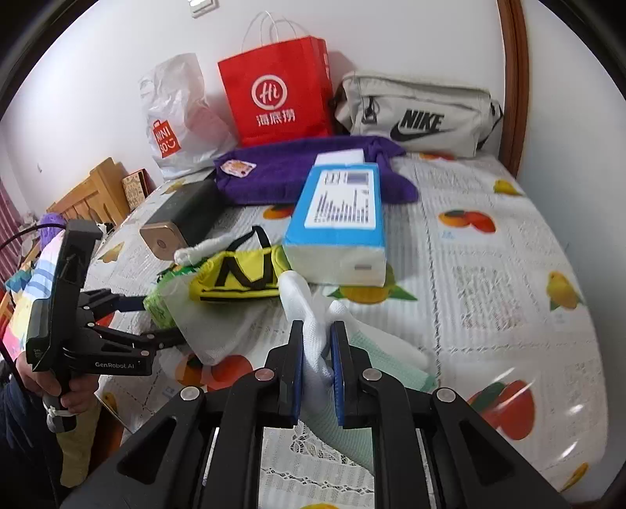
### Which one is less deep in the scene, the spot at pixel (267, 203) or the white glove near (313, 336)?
white glove near (313, 336)

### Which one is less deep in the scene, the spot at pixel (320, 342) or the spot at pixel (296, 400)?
spot at pixel (296, 400)

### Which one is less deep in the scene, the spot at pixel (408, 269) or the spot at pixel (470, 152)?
spot at pixel (408, 269)

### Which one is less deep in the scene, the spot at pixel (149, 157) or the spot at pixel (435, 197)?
spot at pixel (435, 197)

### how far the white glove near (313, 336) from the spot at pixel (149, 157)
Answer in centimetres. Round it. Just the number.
100

